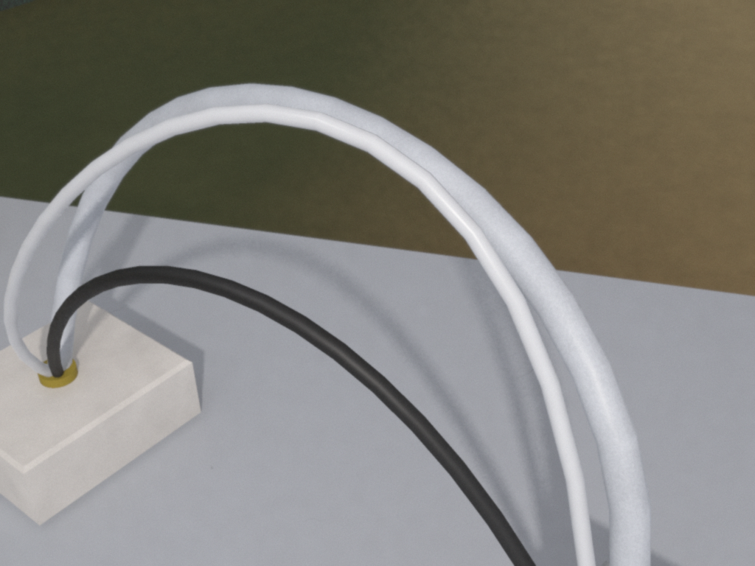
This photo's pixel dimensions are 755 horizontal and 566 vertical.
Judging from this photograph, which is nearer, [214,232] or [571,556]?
[571,556]

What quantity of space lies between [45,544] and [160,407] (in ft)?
0.278

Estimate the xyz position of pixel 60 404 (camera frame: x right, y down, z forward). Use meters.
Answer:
(-0.153, 0.059, 0.518)

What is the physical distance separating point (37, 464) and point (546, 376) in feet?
0.905

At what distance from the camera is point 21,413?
1.685 feet

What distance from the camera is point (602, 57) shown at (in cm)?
285.5

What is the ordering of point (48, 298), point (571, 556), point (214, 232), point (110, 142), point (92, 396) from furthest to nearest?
point (110, 142) → point (214, 232) → point (48, 298) → point (92, 396) → point (571, 556)

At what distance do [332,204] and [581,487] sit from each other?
1.985 metres

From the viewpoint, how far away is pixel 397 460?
1.745ft

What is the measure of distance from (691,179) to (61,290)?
1.991 meters

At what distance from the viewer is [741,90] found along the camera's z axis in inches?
104.94

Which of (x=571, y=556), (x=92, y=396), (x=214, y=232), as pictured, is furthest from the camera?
(x=214, y=232)

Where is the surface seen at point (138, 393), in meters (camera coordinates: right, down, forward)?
(-0.116, 0.054, 0.524)

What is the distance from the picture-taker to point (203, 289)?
332 millimetres

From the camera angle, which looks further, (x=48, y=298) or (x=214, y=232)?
(x=214, y=232)

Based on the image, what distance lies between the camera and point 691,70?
9.090 ft

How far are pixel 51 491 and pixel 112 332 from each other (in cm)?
9.6

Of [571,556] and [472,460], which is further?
[472,460]

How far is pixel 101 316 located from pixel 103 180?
107 millimetres

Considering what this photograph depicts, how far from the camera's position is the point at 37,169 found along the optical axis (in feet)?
8.072

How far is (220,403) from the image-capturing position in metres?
0.571

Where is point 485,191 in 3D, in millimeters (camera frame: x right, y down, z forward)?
(33, -28, 327)

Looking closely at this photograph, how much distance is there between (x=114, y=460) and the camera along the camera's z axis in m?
0.526
